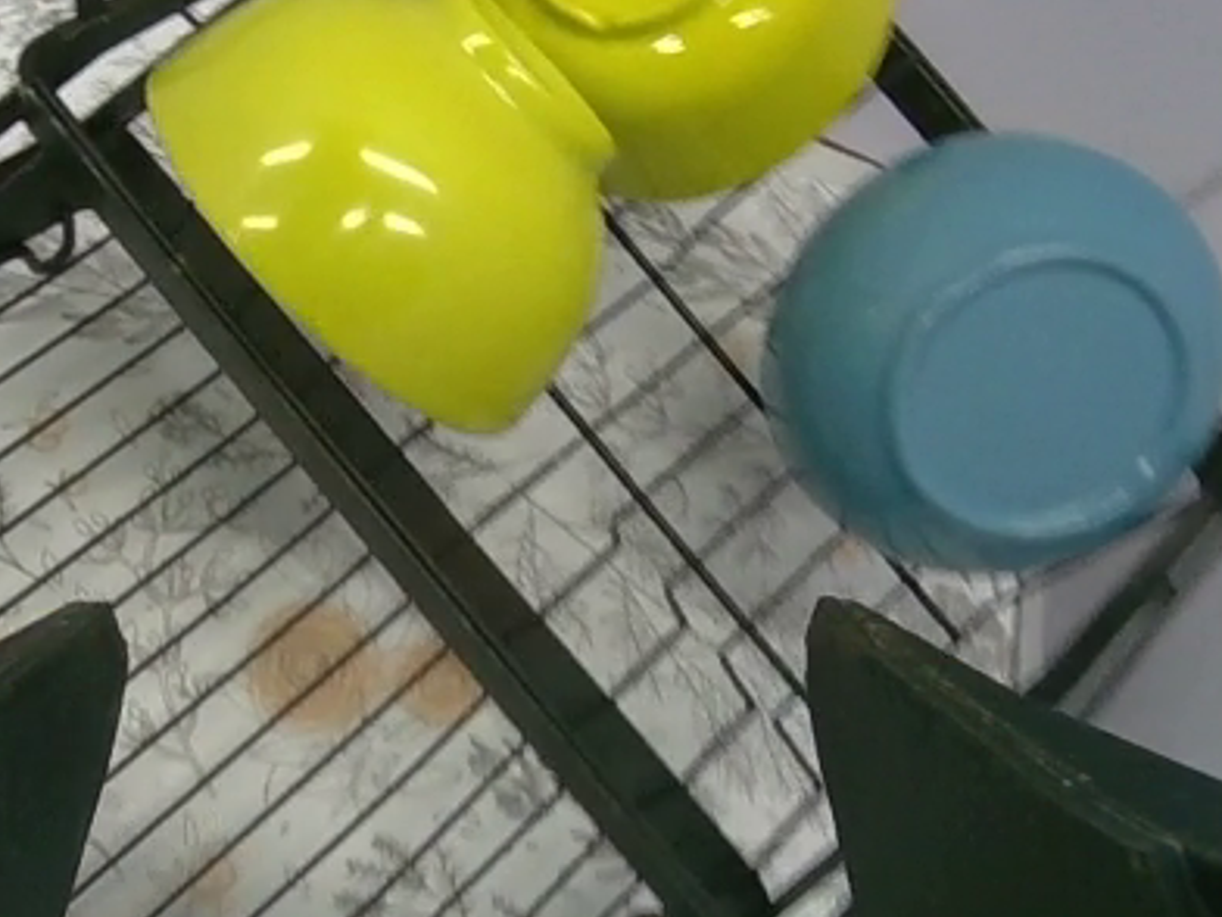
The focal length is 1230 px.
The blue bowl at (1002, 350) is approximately 10.8 centimeters in width.
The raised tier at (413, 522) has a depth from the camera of 26.1 centimeters.
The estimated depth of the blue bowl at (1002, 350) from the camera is 28.3 centimeters.
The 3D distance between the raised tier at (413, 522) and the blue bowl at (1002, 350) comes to 14.3 centimeters.
